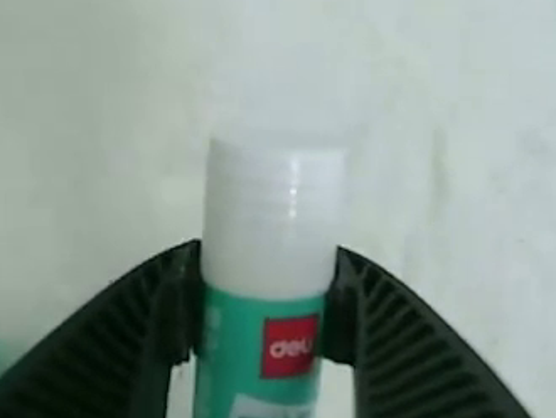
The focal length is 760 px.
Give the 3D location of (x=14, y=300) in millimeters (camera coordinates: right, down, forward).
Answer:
(-73, 25, 215)

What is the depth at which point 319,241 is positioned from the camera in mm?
128

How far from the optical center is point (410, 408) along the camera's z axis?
95 millimetres

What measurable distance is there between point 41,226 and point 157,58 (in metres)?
0.06

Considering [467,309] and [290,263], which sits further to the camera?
[467,309]

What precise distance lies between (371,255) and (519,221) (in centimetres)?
3.9

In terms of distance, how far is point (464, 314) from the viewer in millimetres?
204

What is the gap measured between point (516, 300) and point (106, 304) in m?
0.12

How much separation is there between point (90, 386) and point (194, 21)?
0.11 m

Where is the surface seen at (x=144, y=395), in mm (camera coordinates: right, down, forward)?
(-17, 24, 101)

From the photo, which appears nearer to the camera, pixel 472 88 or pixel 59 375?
pixel 59 375

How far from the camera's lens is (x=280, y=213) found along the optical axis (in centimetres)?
12.4

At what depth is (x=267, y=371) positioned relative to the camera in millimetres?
126

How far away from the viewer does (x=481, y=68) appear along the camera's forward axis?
0.18 meters

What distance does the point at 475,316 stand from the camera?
20.5 centimetres

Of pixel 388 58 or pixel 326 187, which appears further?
pixel 388 58

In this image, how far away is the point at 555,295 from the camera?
0.20 metres

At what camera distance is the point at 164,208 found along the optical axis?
0.20 metres

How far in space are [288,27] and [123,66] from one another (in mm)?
43

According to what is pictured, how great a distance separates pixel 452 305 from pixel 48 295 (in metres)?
0.11

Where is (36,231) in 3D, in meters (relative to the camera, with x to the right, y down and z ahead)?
(-0.065, 0.006, 0.207)
